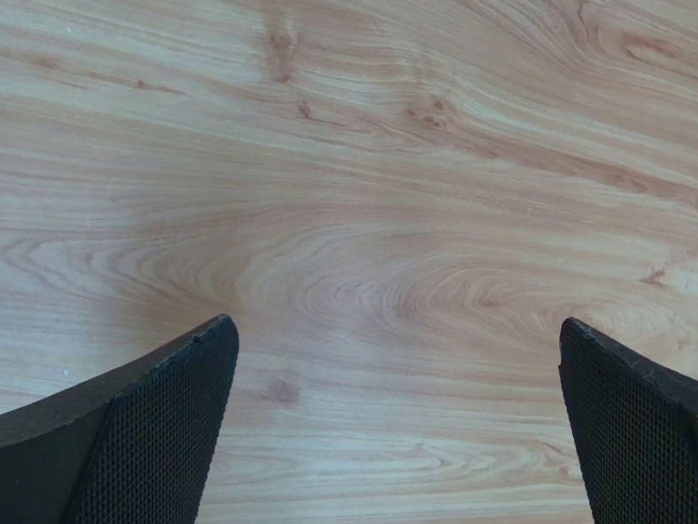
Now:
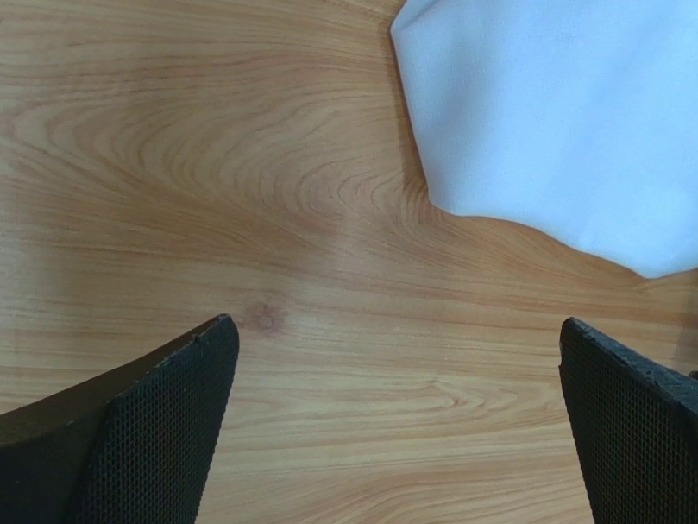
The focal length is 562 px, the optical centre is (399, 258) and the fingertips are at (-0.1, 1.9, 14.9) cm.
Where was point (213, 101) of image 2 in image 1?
[245, 239]
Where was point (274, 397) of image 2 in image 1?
[292, 456]
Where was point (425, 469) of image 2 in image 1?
[421, 522]
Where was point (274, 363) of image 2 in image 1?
[292, 428]
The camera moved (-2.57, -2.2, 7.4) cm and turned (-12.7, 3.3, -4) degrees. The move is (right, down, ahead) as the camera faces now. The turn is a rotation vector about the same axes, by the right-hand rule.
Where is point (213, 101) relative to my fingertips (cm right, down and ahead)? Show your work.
Same point in image 1: (245, 239)
Lens distortion: small
Corrected for the turn = (245, 239) rotated by (12.7, -3.3, 4) degrees = (210, 97)
Disparity in y = 97 − 101 = -4 px, too small to triangulate
Depth ≈ 18.2 cm
Right of the camera = (x − centre x) × depth / focal length = (213 − 399) × 18.2 / 562 = -6.0 cm
Down from the camera = (y − centre y) × depth / focal length = (101 − 258) × 18.2 / 562 = -5.1 cm
From the fingertips = (right, down, depth) − fingertips = (-6.0, -5.1, 18.2) − (-0.1, 1.9, 14.9) = (-5.9, -7.0, 3.3) cm
Is that point where the fingertips would close? no
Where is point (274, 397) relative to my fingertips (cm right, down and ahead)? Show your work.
Same point in image 1: (292, 456)
Lens distortion: small
Corrected for the turn = (292, 456) rotated by (12.7, -3.3, 4) degrees = (255, 317)
Disparity in y = 317 − 397 = -80 px
Pixels from centre = 317 − 258 = 59 px
Depth = (focal length × move down − pixels from centre × move ahead) / disparity = (562 × (-2.2) − 59 × 7.4) / (-80) = (-1236.4 − 436.6) / (-80) = -1673 / (-80) = 20.9 cm
Right of the camera = (x − centre x) × depth / focal length = (274 − 399) × 20.9 / 562 = -4.6 cm
Down from the camera = (y − centre y) × depth / focal length = (397 − 258) × 20.9 / 562 = 5.2 cm
From the fingertips = (right, down, depth) − fingertips = (-4.6, 5.2, 20.9) − (-0.1, 1.9, 14.9) = (-4.5, 3.3, 6.0) cm
Is that point where the fingertips would close? no
